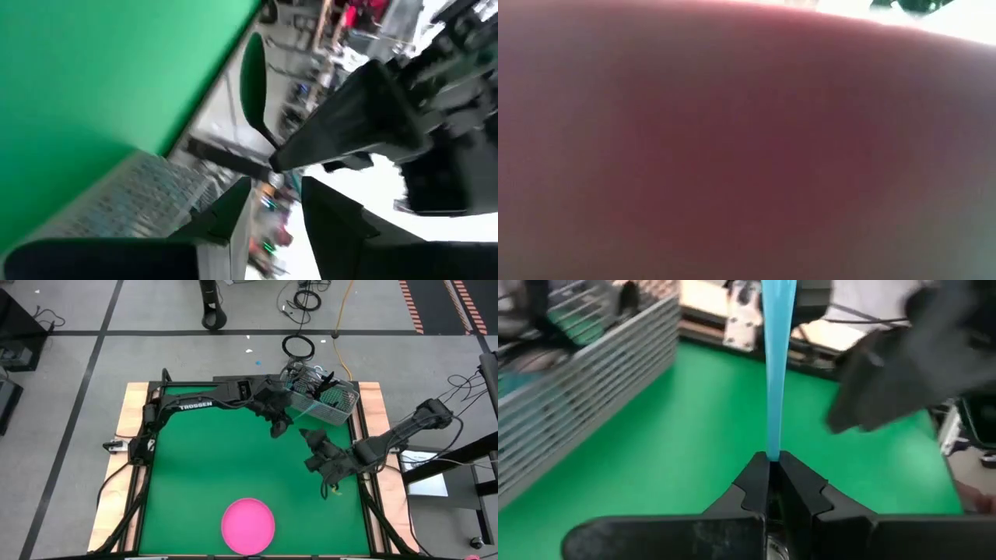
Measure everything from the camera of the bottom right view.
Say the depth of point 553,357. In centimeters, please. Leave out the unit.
20.9
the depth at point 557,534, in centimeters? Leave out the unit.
26.0
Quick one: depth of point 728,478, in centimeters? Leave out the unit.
34.2
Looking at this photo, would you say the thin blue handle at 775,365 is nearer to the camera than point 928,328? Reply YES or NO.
YES
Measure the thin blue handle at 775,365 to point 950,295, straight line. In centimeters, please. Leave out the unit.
9.0
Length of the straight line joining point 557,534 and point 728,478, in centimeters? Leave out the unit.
19.4
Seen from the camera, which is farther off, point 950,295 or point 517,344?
point 517,344
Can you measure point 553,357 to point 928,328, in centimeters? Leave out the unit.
26.3
